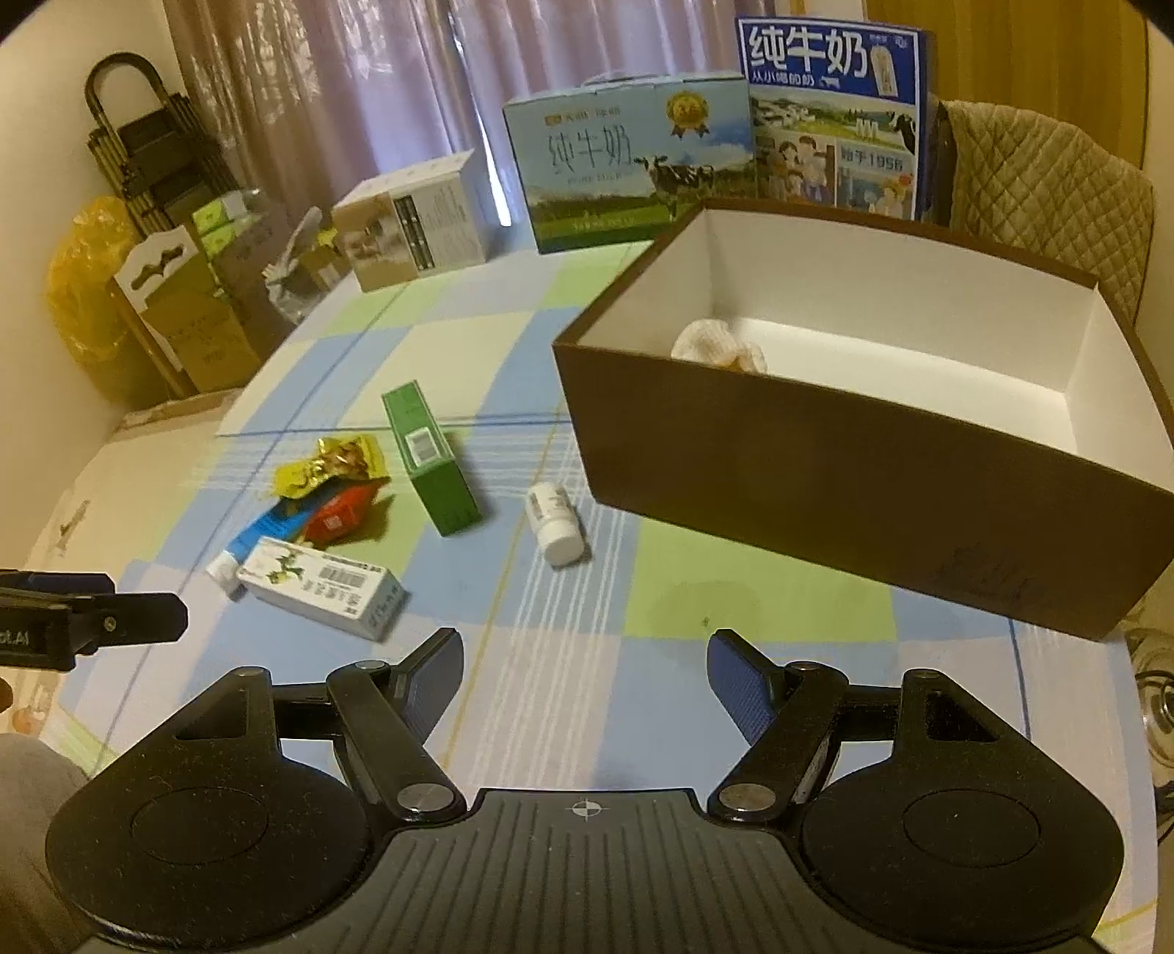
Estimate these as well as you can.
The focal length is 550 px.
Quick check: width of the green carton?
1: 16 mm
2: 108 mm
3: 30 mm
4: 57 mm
3

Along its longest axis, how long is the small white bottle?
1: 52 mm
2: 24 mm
1

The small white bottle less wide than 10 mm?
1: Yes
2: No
2

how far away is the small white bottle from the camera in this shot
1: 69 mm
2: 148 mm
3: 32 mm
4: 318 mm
4

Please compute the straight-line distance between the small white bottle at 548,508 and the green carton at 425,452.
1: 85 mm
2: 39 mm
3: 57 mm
1

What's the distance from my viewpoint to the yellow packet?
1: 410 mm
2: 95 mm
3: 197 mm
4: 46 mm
1

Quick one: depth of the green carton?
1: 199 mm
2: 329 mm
2

